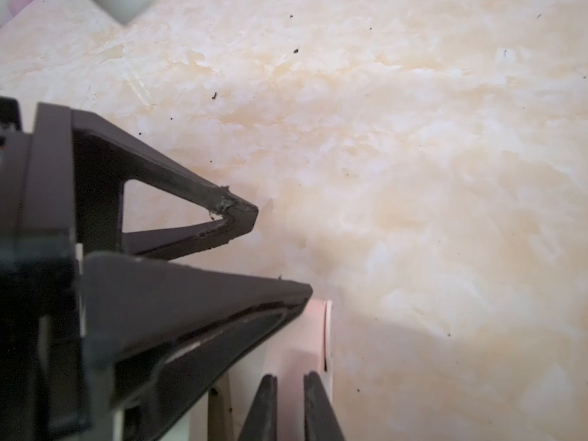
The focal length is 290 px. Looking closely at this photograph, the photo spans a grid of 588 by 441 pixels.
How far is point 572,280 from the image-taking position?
13.5 cm

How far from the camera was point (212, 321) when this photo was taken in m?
0.07

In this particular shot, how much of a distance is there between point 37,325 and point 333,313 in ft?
0.38

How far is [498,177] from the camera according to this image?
0.548 ft

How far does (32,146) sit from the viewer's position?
75 millimetres

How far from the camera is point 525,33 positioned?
0.715 feet

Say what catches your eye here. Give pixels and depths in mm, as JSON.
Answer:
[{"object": "stapler", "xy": [313, 328], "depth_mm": 120}]

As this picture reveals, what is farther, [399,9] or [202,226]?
[399,9]

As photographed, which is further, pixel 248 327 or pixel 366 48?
pixel 366 48

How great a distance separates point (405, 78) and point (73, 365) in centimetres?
24.1

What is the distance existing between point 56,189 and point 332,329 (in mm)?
122

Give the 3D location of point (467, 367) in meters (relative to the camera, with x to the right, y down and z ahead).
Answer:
(0.075, 0.060, 0.126)

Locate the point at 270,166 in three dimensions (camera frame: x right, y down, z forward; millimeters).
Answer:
(-16, -35, 201)

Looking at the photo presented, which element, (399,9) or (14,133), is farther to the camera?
(399,9)

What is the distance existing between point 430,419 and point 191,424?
0.313 feet

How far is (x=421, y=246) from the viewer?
0.511 feet

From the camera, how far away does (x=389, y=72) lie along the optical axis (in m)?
0.22

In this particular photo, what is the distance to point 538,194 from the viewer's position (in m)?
0.16
